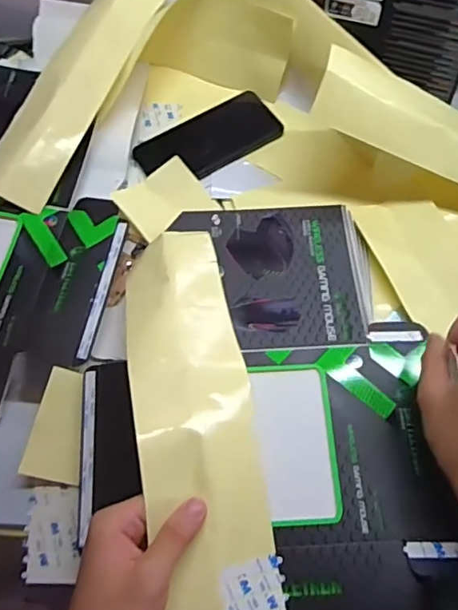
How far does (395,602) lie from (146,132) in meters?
0.523

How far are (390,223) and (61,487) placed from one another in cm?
40.1

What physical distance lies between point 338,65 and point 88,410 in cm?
39.4

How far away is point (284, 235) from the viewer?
529 millimetres

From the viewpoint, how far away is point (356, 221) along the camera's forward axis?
553 mm

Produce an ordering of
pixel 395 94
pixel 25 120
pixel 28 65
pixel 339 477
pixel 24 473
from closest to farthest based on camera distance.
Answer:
pixel 339 477 → pixel 24 473 → pixel 395 94 → pixel 25 120 → pixel 28 65

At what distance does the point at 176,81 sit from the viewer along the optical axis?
65.1 centimetres

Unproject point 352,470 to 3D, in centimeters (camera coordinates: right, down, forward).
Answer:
(9.6, 12.8, 41.6)

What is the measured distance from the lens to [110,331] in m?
0.515

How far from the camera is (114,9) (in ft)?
2.006

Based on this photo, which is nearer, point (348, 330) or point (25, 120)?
point (348, 330)

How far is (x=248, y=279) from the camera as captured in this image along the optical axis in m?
0.504

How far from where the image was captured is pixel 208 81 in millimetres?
649

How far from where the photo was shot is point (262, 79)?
0.633 metres

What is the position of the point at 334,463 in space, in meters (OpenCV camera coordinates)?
(0.082, 0.124, 0.420)

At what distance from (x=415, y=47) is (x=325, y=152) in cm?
13.6

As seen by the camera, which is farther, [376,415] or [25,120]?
[25,120]

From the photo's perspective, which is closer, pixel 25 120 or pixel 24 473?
pixel 24 473

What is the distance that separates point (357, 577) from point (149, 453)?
6.78 inches

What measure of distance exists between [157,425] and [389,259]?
0.948 feet

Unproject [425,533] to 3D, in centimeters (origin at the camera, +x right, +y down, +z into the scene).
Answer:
(14.5, 16.9, 39.5)

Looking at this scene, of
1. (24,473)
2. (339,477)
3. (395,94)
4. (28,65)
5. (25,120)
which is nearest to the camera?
(339,477)

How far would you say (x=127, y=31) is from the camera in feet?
1.953
